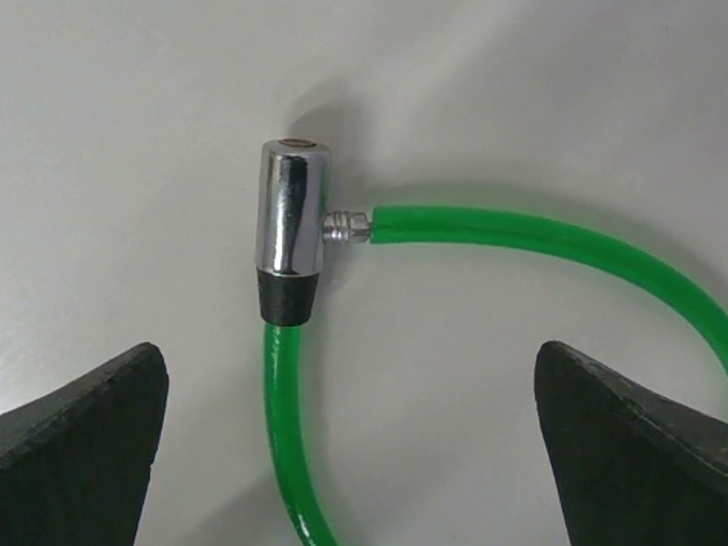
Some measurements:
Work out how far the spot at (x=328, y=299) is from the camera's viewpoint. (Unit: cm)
23.2 centimetres
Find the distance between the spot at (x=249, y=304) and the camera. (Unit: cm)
23.1 centimetres
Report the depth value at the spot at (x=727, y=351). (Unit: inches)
9.5 inches
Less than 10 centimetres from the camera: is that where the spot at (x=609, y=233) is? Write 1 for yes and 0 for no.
0
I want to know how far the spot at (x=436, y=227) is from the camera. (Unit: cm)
21.6 centimetres
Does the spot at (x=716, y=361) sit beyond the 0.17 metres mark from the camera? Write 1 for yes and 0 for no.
1
